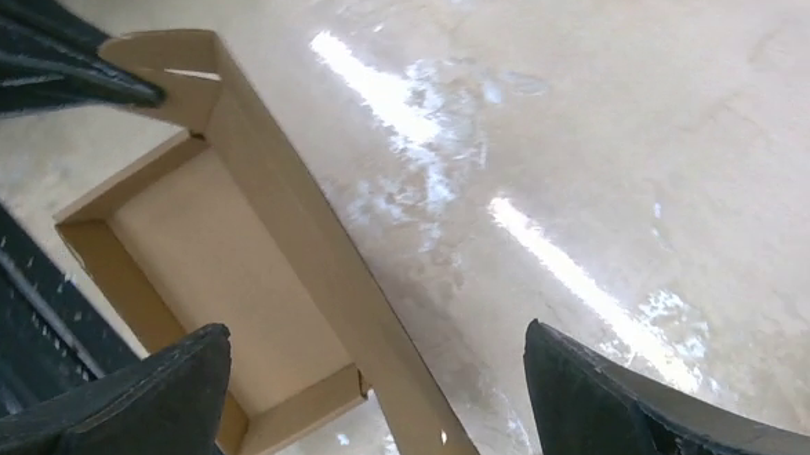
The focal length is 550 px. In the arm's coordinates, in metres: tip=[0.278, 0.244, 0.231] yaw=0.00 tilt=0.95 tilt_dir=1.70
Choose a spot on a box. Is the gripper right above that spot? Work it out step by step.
Box: at (217, 229)
Spot straight below the gripper: (435, 311)
Gap right in the picture ~ -0.137 m
Gap up in the picture ~ 0.053 m
Picture right, in the arm's axes = (cos(yaw), sin(yaw)) = (cos(0.00), sin(0.00)) = (1.000, 0.000)
Picture up, in the arm's axes = (-sin(yaw), cos(yaw)) = (0.000, 1.000)
Move = gap right * picture right + gap up * picture up = -0.137 * (1.000, 0.000) + 0.053 * (0.000, 1.000) = (-0.137, 0.053) m
Goal = tip + move = (0.278, 0.244) + (-0.137, 0.053) = (0.141, 0.297) m
Length of the move = sqrt((-0.137)**2 + 0.053**2) = 0.147 m
Lined up (within 0.02 m)? 0.147 >= 0.02, so no
